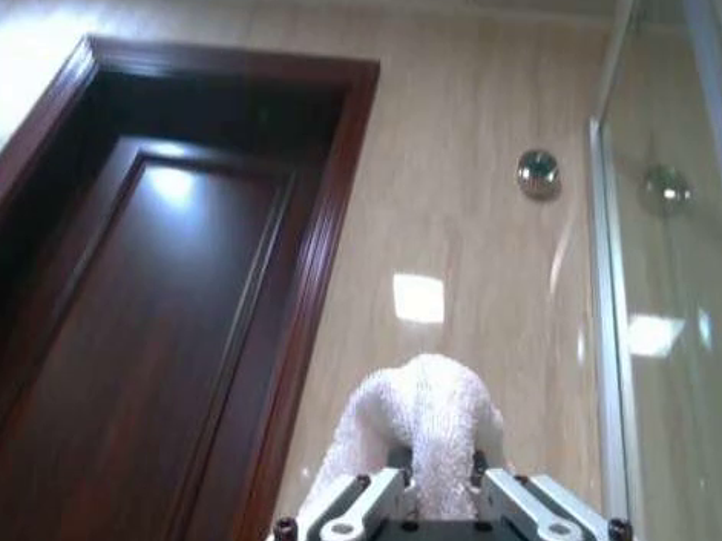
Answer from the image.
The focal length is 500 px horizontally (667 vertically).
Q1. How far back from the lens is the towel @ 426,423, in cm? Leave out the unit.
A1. 20.0

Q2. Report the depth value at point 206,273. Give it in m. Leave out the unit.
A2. 1.161

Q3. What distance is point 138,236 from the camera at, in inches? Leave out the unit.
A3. 48.8

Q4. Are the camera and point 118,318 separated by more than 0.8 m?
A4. Yes

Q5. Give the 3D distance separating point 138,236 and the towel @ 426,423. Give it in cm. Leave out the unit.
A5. 118.1

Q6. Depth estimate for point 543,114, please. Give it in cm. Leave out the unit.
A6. 115.8

